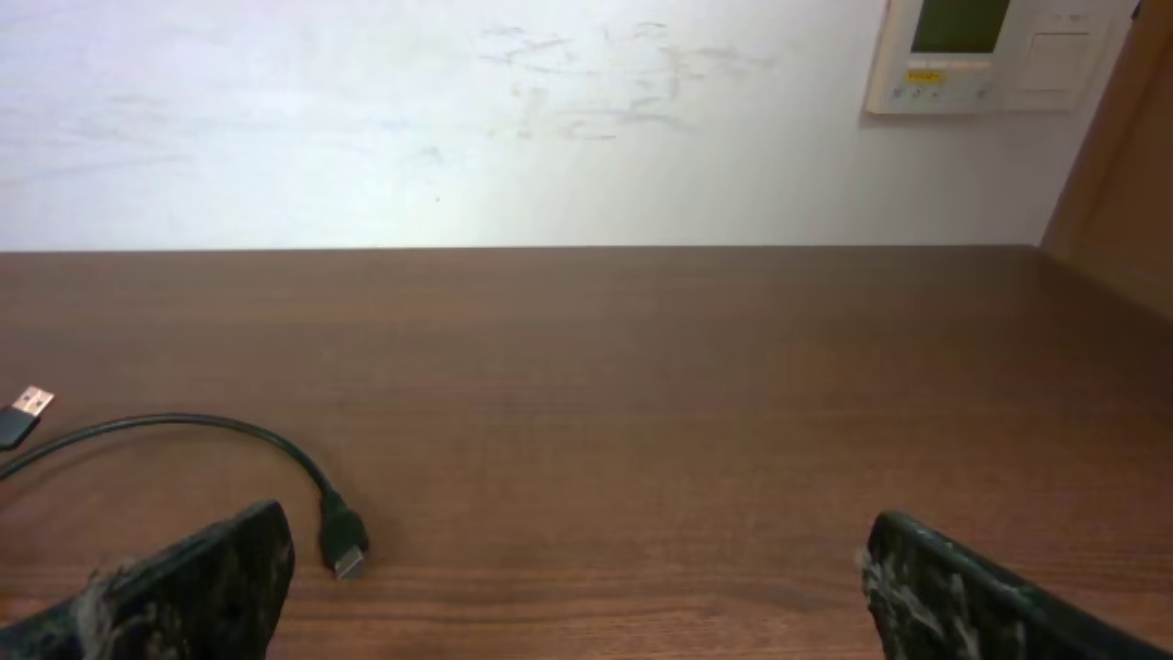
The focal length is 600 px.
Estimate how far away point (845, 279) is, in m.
0.584
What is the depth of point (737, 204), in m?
0.630
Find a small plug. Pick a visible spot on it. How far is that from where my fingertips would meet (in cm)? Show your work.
Where the fingertips would meet: at (580, 546), depth ≈ 9.5 cm
Small plug: at (343, 541), depth ≈ 28.5 cm
Forward = object depth - fingertip depth = 28.5 - 9.5 = 19.0 cm
Right of the fingertips ≈ -11.4 cm
Down from the fingertips ≈ 6.8 cm
Straight-line distance = sqrt(forward^2 + right^2 + down^2) = sqrt(19.0^2 + (-11.4)^2 + 6.8^2) = 23.2 cm
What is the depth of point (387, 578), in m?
0.282
